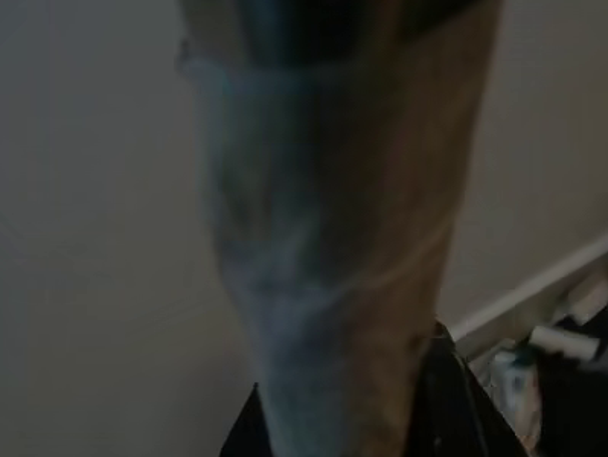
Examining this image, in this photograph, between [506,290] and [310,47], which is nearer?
[310,47]

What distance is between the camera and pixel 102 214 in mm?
445

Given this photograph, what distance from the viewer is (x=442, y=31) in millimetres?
50

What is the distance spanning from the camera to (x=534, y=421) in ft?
2.169

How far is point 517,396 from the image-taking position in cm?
67.9

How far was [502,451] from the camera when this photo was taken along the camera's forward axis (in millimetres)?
70

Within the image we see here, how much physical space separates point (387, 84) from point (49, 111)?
38.0 centimetres

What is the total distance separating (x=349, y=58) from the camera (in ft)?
0.157

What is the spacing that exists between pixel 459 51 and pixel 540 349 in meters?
0.754

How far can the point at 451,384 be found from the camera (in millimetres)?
78

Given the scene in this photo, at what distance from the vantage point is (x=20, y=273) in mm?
452

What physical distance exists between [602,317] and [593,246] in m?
0.094

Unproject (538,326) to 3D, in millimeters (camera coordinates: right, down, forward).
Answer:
(283, 118, 740)

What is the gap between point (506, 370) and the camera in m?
0.701

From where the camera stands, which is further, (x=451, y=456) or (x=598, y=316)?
(x=598, y=316)

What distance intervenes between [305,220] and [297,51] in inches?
0.50

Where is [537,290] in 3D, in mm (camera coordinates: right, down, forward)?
(269, 71, 708)

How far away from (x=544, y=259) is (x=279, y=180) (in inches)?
27.47

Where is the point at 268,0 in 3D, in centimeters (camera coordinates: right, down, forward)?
(-0.3, -1.6, 4.6)
